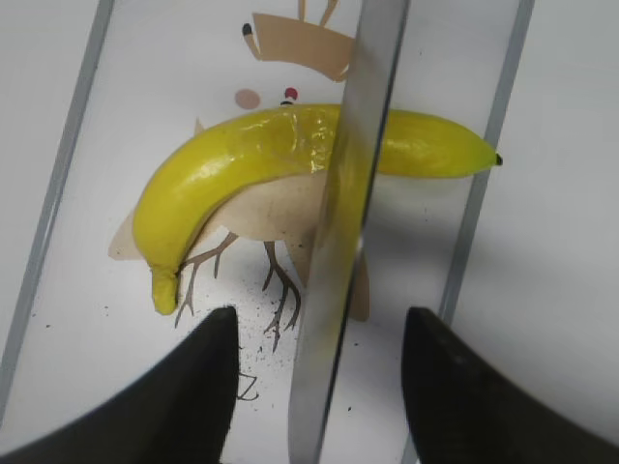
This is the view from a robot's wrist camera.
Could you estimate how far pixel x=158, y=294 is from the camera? 24.0 centimeters
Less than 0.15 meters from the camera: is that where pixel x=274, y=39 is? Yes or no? no
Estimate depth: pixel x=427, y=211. 25.4 centimeters
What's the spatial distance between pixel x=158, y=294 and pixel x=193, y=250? 2.8 centimeters
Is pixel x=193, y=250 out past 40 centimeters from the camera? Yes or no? no
